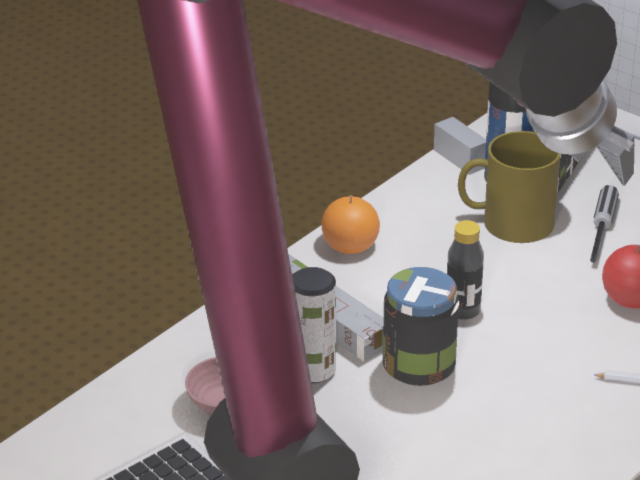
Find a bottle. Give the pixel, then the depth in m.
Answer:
(467,267), 2.118 m

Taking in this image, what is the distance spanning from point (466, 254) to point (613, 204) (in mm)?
309

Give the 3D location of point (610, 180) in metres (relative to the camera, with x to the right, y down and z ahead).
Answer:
(0.392, -0.080, 2.410)

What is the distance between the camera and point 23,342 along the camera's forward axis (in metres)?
3.103

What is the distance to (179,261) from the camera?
3295mm

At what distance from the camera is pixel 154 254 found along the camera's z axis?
331.4 centimetres

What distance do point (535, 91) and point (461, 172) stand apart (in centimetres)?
73.0

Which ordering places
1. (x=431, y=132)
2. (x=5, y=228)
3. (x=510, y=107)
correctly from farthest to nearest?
1. (x=431, y=132)
2. (x=5, y=228)
3. (x=510, y=107)

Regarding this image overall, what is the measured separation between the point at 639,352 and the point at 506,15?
2.304 ft

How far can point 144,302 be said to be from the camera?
125.77 inches

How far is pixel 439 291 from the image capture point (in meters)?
2.017

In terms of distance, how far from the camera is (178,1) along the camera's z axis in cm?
137.8

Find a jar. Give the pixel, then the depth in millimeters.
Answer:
[420,326], 2005 millimeters

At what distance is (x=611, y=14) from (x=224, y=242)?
106.8cm

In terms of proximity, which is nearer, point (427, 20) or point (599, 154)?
point (427, 20)

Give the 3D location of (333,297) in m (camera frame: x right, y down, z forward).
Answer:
(0.015, 0.065, 2.008)

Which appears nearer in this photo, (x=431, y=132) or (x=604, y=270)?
(x=604, y=270)

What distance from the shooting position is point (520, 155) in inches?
91.31

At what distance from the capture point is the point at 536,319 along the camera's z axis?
216.3 centimetres
